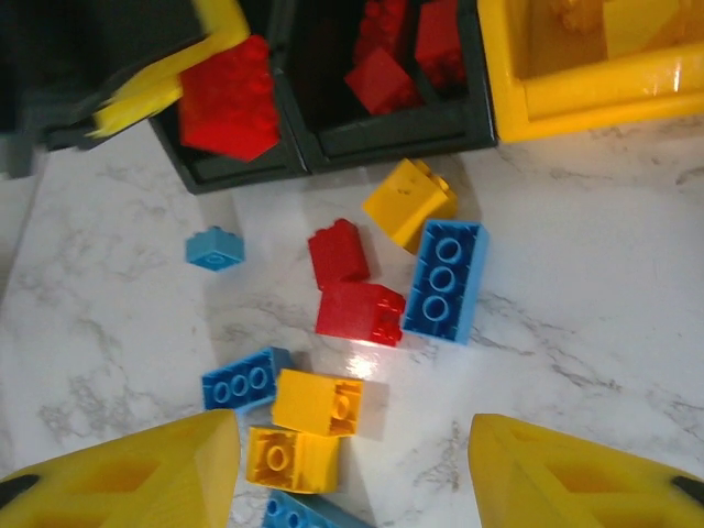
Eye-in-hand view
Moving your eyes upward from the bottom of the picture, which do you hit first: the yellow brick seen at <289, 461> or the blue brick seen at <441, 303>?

the yellow brick

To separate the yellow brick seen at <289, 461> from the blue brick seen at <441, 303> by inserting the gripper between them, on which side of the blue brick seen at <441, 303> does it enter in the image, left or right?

left

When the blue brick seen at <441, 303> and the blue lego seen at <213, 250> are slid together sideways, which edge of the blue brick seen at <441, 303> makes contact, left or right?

left

